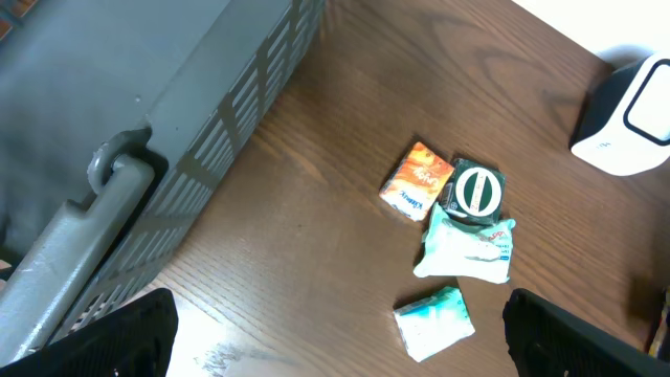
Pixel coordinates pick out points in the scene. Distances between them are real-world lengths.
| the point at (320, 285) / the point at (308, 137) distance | 16.4 cm |
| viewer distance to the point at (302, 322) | 36.1 cm |
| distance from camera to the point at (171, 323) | 9.7 cm |
